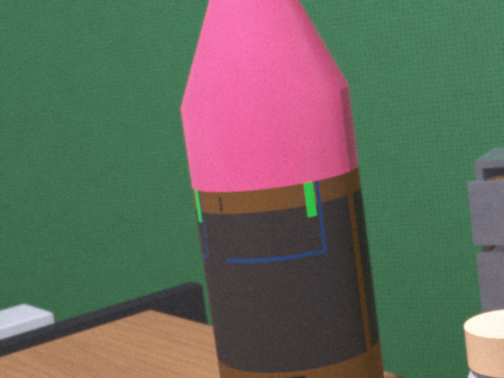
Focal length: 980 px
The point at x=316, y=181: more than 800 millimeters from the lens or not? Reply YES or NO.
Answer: NO.
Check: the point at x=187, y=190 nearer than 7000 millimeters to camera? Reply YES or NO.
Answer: YES.
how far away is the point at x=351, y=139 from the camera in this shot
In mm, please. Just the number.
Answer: 427
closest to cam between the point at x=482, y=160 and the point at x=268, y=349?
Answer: point at x=268, y=349
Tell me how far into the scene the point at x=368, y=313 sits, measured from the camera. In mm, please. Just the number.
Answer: 434
